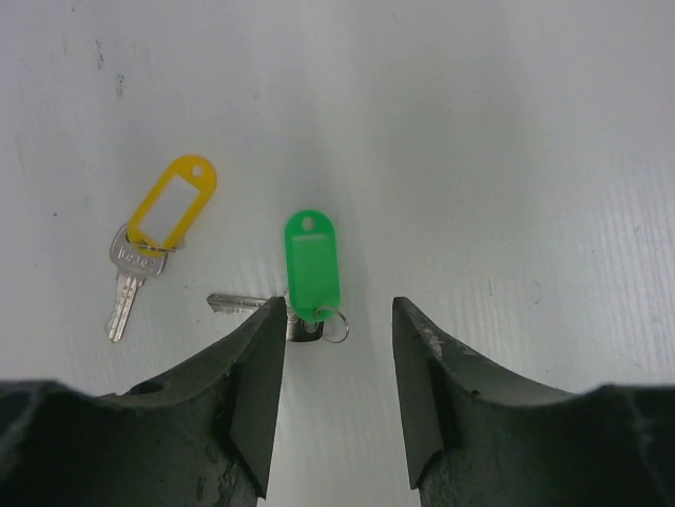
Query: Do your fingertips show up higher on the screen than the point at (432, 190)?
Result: No.
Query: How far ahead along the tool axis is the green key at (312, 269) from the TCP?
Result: Around 0.027 m.
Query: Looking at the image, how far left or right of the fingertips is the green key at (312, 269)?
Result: 0.011 m to the left.
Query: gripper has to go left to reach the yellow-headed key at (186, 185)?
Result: Yes.
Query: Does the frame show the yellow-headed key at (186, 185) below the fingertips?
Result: No.
